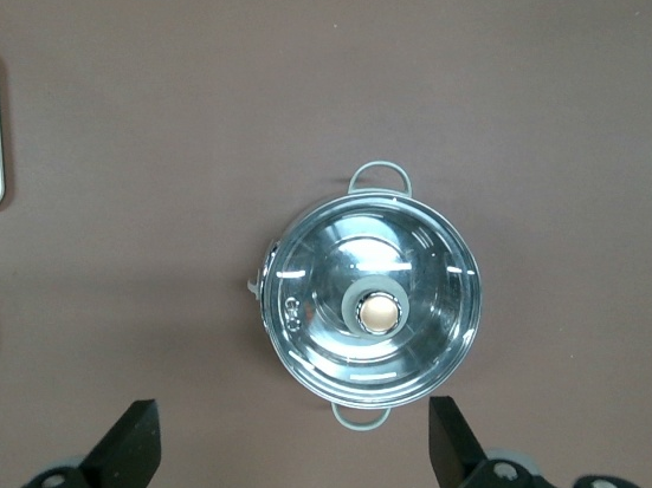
Q1. gripper has to go right for the steel pot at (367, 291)?
A1. yep

Q2. how far do I still have to push forward to be even with the steel pot
Report lengths in cm. Reply in plain English.
A2. Still 29.6 centimeters.

